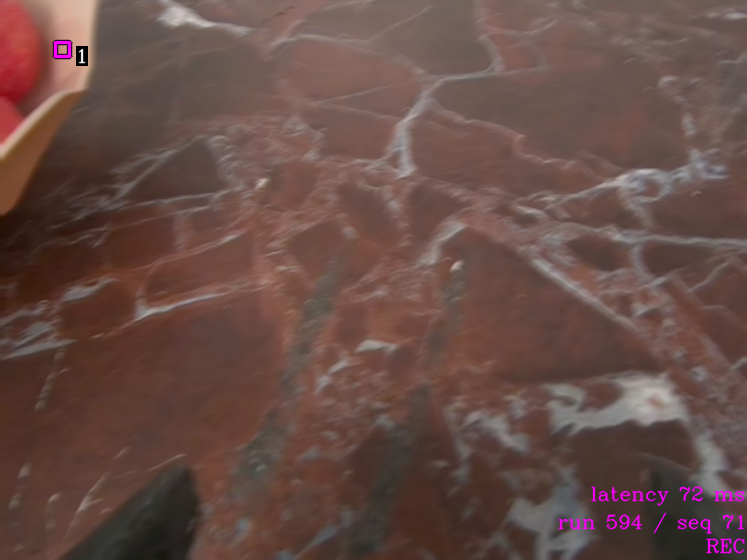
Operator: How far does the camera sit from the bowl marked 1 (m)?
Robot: 0.204 m, roughly.
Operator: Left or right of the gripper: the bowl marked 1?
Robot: It's left for the bowl marked 1.
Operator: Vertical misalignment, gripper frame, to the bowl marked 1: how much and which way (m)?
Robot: Roughly 0.063 m up.
